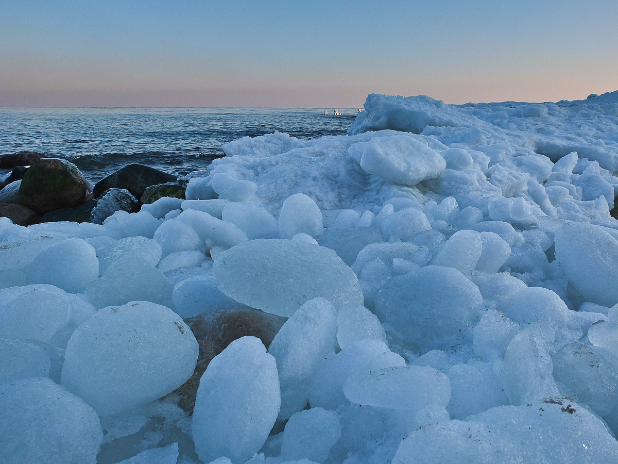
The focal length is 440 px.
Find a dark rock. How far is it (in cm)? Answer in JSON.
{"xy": [219, 340], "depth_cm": 127.9}
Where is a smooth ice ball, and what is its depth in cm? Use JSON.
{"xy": [284, 276], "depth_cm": 136.2}
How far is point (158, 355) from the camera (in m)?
1.09
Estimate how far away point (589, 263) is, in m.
1.52
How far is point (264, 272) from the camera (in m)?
1.37
